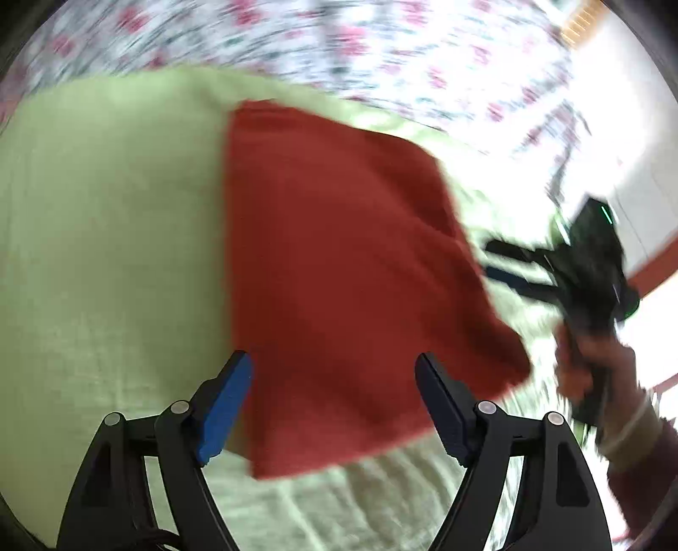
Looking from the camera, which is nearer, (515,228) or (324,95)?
(324,95)

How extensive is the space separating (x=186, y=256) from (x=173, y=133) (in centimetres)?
13.4

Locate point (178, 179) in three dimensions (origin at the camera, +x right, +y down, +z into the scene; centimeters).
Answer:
(-12.8, -8.7, 17.4)

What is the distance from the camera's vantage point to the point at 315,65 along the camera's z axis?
24.8 cm

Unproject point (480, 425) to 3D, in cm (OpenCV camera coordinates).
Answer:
(4.4, 4.2, 6.2)

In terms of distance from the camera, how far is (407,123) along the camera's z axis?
30.9 cm

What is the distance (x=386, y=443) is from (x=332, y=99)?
1.176 ft

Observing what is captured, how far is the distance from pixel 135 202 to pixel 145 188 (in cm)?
1.5

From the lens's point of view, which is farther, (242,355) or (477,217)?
(477,217)

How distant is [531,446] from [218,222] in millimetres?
220

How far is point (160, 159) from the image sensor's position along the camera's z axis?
0.17 m

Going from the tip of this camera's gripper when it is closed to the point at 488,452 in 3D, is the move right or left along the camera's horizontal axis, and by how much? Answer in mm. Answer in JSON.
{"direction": "right", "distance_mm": 40}

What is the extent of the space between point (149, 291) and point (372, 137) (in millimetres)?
272

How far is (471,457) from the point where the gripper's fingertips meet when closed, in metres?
0.09

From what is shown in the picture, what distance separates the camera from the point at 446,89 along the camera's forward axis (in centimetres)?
29.5

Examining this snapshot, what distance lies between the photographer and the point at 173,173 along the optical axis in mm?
173

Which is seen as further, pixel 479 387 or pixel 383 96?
pixel 383 96

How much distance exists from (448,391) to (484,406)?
0.56 inches

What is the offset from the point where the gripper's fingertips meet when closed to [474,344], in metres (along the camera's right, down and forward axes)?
(0.123, 0.017, 0.072)

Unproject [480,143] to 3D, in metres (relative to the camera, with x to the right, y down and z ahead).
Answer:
(0.278, -0.271, 0.388)

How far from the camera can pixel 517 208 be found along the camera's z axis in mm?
408

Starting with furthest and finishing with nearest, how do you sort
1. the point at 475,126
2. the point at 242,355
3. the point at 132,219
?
the point at 475,126 > the point at 132,219 > the point at 242,355

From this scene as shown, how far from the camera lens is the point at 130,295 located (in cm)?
13.6

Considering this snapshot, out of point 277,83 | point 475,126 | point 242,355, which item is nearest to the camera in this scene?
point 242,355

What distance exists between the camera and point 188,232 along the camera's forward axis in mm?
166

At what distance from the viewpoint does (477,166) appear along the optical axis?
1.224 ft

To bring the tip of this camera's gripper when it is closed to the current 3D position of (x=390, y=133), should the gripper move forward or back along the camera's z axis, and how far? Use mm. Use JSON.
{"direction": "forward", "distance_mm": 165}
